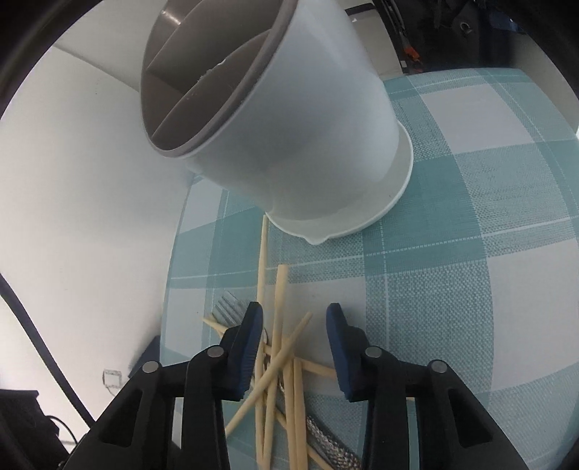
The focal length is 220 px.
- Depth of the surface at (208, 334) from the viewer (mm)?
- 175 millimeters.
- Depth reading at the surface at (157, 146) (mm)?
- 74 millimeters.
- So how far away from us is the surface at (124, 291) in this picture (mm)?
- 730 millimeters.
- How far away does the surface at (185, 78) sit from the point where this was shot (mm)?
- 83 millimeters.
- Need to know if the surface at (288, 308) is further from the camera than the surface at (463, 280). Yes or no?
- Yes.
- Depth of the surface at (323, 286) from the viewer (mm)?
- 133 millimeters.
